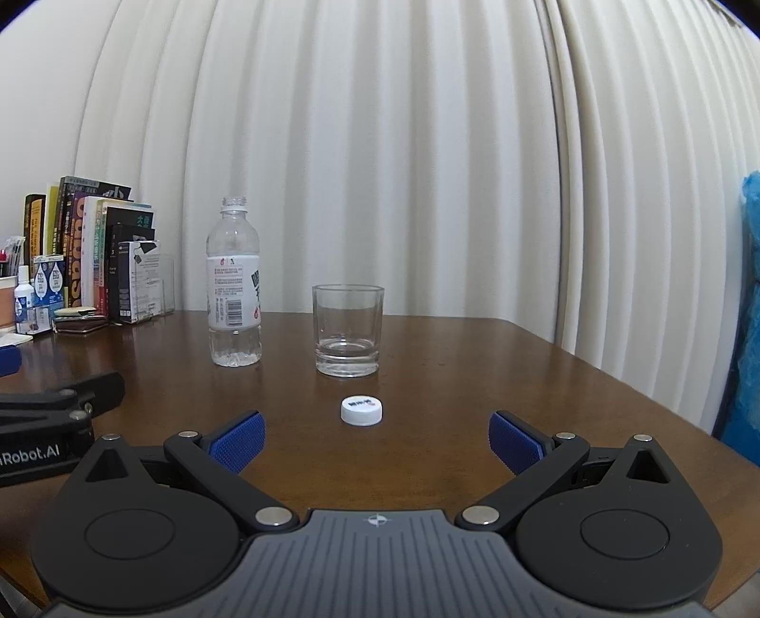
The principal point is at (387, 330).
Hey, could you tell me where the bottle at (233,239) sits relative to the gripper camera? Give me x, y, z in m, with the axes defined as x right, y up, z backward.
(-0.151, 0.092, -0.332)

